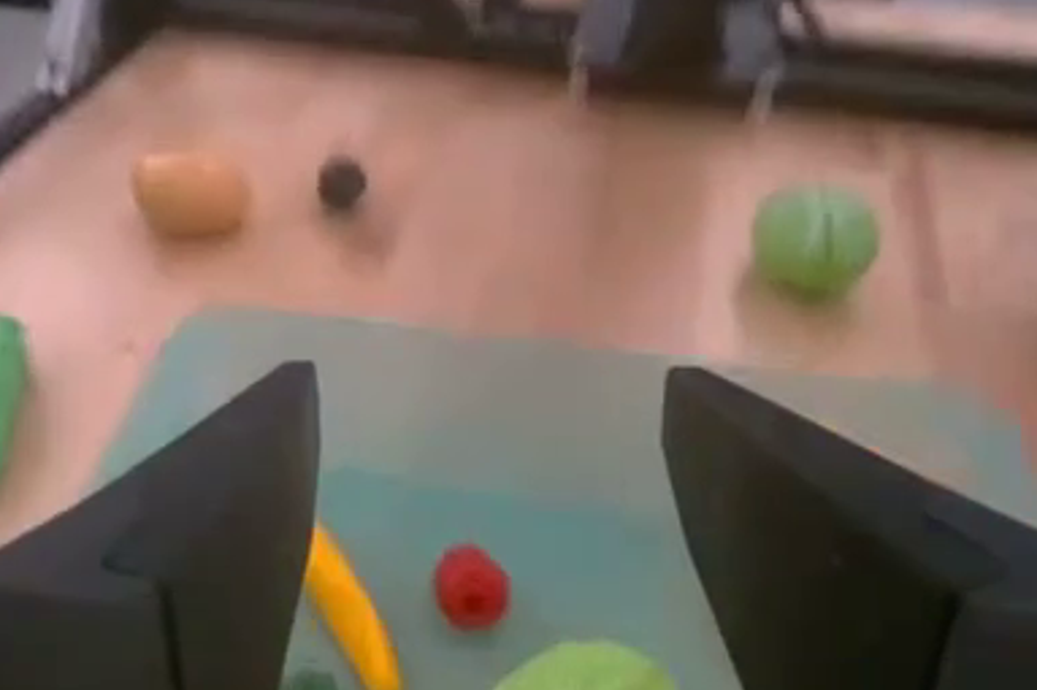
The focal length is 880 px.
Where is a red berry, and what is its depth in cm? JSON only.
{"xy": [472, 585], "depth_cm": 26.6}
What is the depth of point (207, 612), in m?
0.069
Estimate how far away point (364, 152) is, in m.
0.490
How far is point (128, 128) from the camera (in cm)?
51.6
